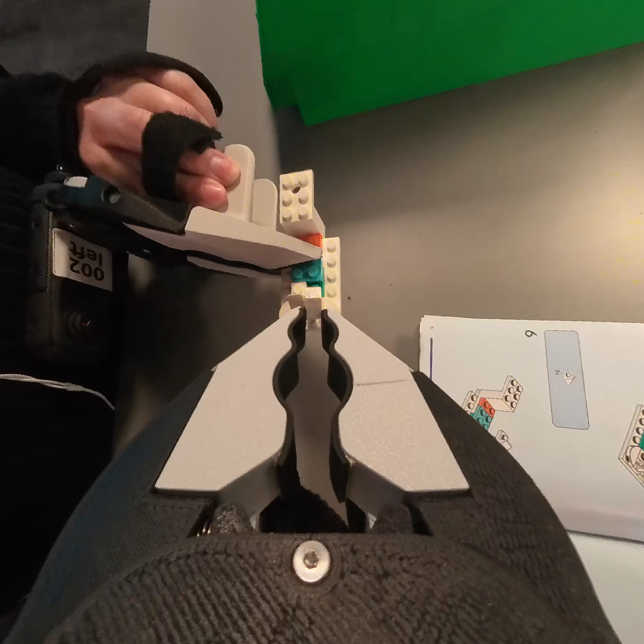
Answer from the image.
> The bin at 469,33 nearer to the lens than the booklet at 572,412? Write 1 for yes and 0 for no.
0
> The point at 616,214 nearer to the lens than the model at 317,264? Write 1 for yes and 0 for no.
0
> The point at 488,309 nearer to the lens than the point at 147,453? Write 1 for yes and 0 for no.
0
